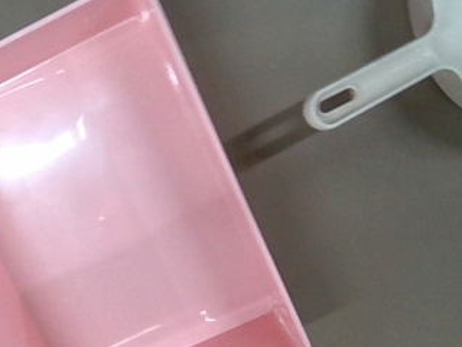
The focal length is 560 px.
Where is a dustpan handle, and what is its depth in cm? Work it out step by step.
Location: (412, 64)
Edges: (362, 69), (380, 102)
Size in pixels = √((380 - 362)² + (102 - 69)²) = 38 px
Physical size ≈ 2.9 cm
Depth = focal length × physical size / size in pixels = 560 × 2.9 / 38 = 42.7 cm
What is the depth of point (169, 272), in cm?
52.9
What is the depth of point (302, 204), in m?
0.520
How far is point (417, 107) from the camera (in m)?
0.505
